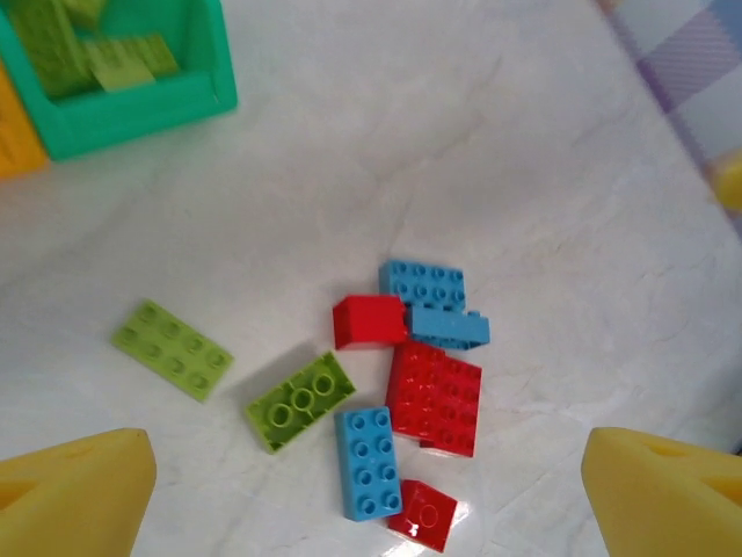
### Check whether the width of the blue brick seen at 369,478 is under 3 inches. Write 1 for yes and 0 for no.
1

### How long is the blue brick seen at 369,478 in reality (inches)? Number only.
2.5

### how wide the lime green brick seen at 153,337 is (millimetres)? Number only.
31

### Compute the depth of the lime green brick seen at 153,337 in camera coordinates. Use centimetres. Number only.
26.3

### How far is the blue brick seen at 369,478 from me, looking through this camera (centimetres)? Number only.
27.4

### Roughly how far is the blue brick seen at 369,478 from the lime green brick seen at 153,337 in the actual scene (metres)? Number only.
0.153

